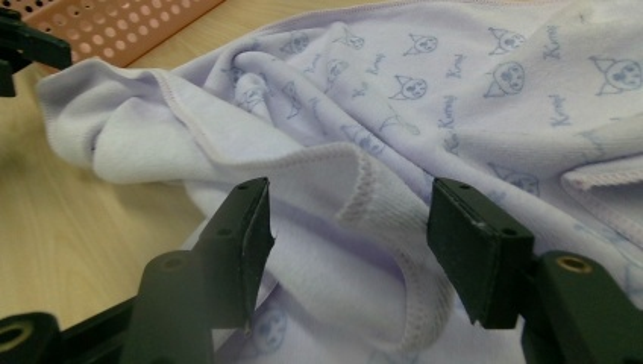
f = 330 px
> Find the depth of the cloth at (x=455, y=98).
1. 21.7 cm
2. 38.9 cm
1. 21.7 cm
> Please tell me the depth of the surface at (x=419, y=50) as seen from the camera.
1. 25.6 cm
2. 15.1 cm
1. 25.6 cm
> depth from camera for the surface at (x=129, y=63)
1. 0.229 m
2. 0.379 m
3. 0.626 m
2. 0.379 m
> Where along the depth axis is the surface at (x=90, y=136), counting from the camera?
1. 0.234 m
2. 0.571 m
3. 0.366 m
1. 0.234 m
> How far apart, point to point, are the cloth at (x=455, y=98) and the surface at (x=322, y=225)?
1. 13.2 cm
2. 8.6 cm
1. 13.2 cm
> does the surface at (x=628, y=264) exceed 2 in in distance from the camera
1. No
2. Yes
2. Yes
